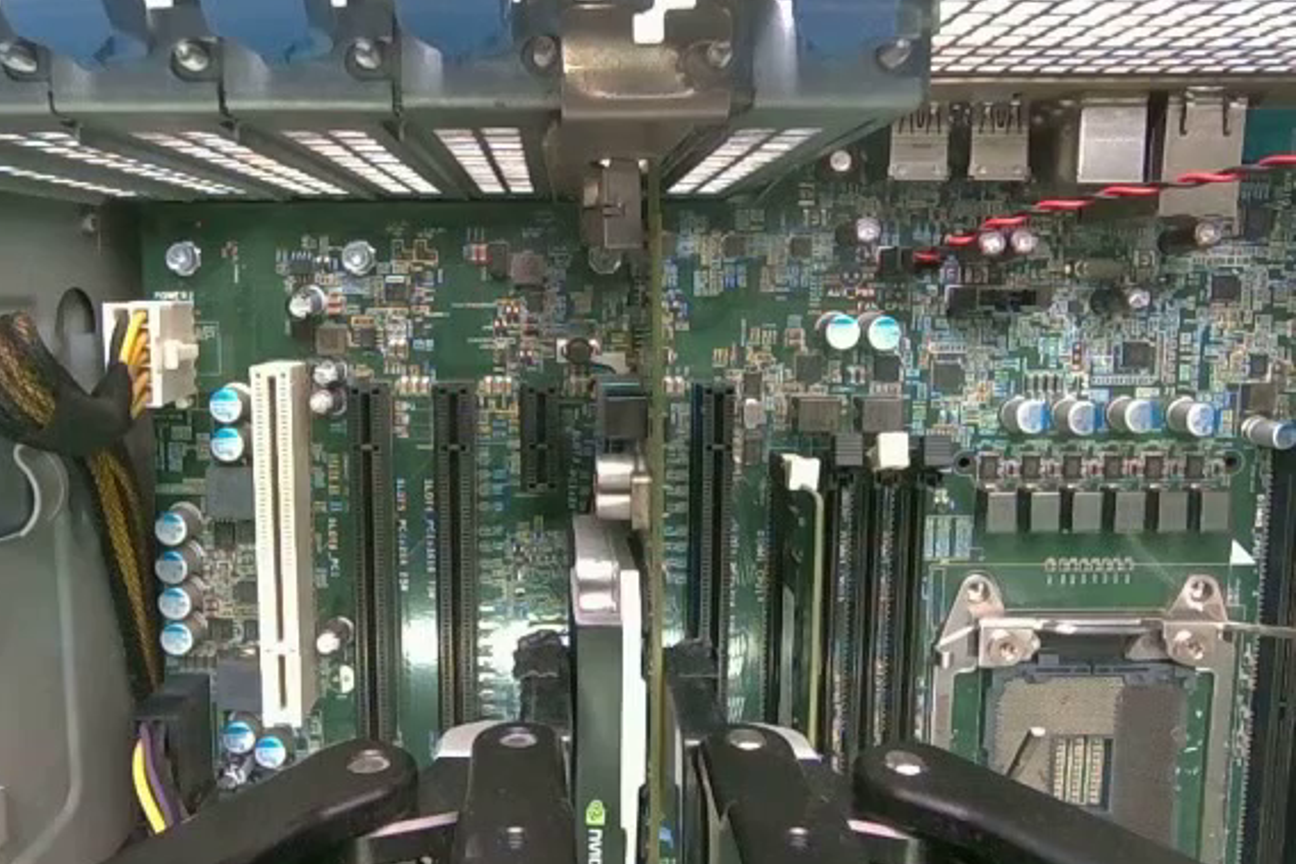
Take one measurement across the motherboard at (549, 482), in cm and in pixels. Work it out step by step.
Actual size: about 27.5 cm
Opposite edges: (157, 459), (1268, 526)
Size in pixels = sqrt((1268 - 157)^2 + (526 - 459)^2) = 1113 px
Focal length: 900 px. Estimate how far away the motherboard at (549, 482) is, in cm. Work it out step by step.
Distance = focal length * actual size / size in pixels = 900 * 27.5 / 1113 = 22.2 cm
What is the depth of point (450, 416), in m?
0.214
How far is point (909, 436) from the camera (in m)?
0.205
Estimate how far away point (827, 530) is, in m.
0.218
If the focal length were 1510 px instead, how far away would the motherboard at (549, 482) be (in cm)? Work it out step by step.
Distance = focal length * actual size / size in pixels = 1510 * 27.5 / 1113 = 37.3 cm
